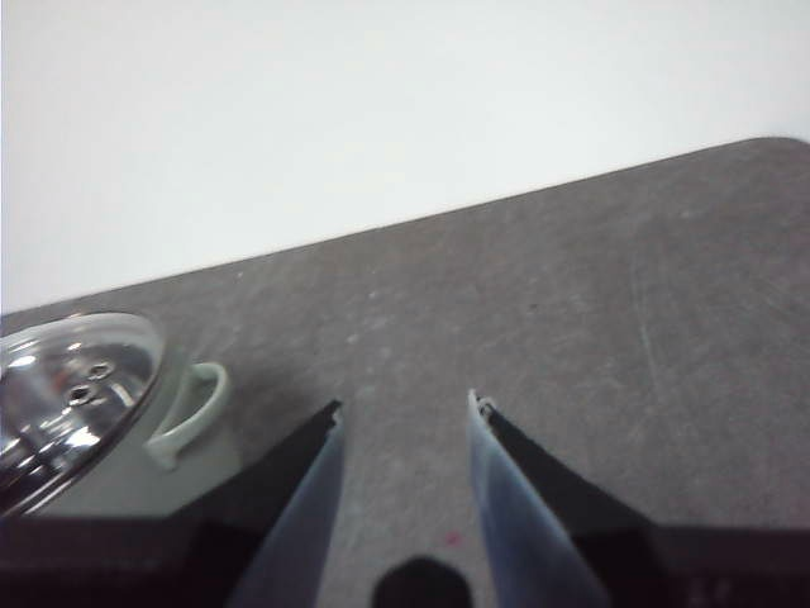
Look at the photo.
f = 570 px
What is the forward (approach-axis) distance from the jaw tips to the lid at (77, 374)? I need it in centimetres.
26.7 centimetres along the approach axis.
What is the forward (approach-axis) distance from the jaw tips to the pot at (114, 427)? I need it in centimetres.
16.3 centimetres along the approach axis.
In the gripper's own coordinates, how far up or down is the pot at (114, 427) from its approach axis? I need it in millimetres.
The TCP, moving up or down in the gripper frame to center on the pot at (114, 427), needs to go 105 millimetres down.
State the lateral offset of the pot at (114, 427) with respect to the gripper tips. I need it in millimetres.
From here, 165 millimetres to the left.
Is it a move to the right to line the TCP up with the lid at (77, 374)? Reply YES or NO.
NO
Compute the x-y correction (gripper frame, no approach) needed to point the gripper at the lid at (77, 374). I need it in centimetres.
The gripper should go 24.6 centimetres to the left and 12.8 centimetres down.
